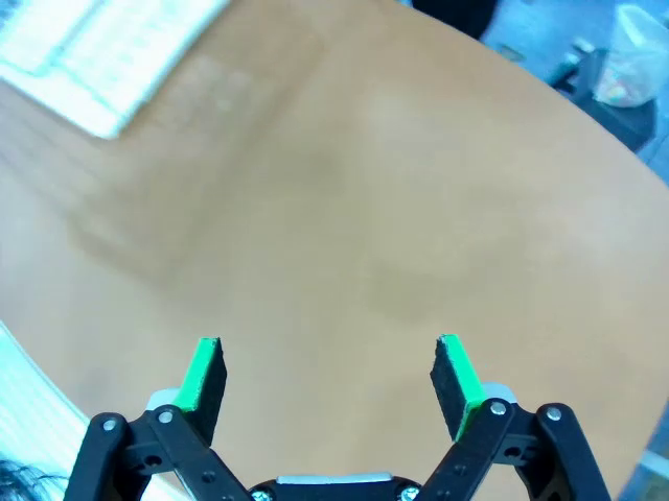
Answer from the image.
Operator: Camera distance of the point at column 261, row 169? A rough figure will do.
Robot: Roughly 34 centimetres.
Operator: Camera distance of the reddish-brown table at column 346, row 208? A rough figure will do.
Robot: Roughly 34 centimetres.
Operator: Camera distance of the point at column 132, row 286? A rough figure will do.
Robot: Roughly 34 centimetres.
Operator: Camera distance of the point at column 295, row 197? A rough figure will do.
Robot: Roughly 34 centimetres.
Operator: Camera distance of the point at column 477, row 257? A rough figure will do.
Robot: Roughly 33 centimetres.
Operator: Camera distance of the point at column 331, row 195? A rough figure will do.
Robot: Roughly 34 centimetres.
